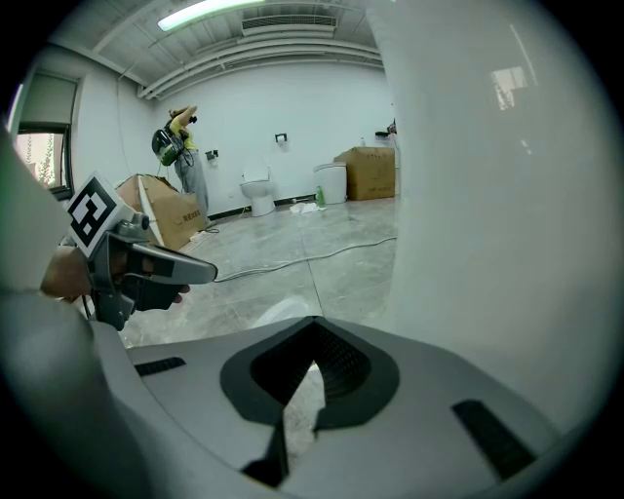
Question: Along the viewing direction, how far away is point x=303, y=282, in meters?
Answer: 0.437 m

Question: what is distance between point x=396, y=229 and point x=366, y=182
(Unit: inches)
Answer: 44.9 in

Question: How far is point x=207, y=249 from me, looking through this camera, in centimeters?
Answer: 84.8 cm

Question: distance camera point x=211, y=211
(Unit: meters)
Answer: 2.166 m

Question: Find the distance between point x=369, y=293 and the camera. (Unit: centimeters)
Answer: 35.2 cm

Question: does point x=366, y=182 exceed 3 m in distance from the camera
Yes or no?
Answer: No

